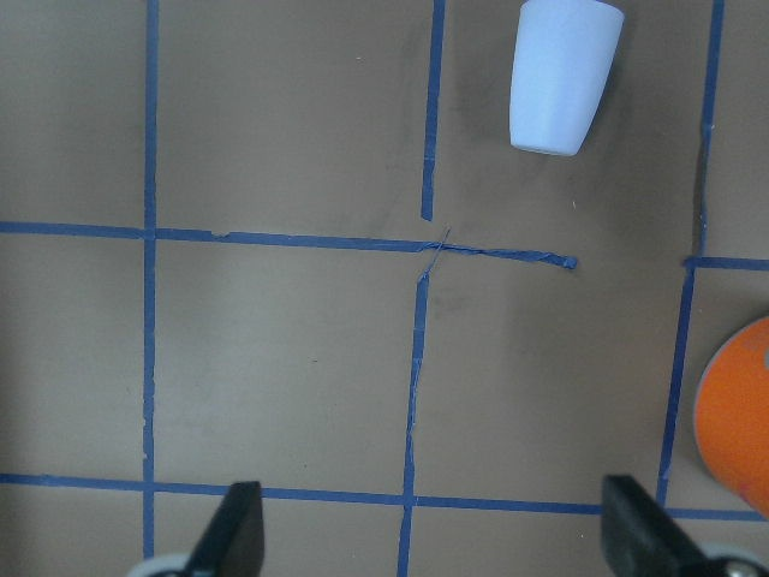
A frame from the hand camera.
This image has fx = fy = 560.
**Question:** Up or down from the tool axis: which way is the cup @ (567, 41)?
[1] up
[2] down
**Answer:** [1] up

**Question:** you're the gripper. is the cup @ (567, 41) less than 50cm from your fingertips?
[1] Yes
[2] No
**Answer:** [1] Yes

